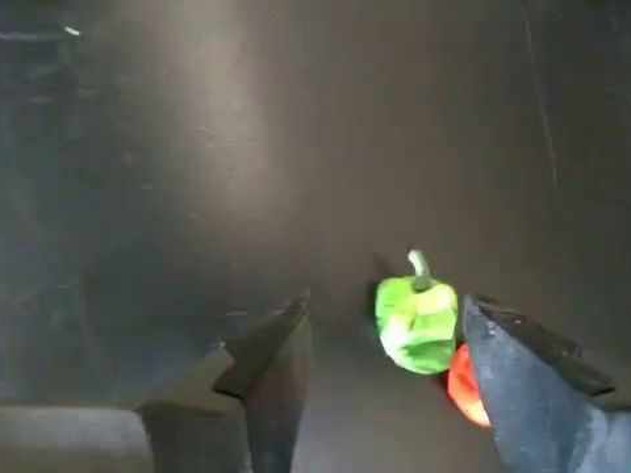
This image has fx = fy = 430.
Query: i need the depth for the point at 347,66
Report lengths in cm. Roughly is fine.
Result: That's 17 cm.
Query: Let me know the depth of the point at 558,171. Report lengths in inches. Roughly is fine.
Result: About 7 in from the camera.
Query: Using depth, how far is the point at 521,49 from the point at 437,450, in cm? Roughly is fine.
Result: approx 17 cm
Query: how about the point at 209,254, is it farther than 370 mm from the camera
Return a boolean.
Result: false
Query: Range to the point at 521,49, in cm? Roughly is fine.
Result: Roughly 18 cm from the viewpoint.
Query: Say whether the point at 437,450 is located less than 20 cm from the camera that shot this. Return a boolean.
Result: true
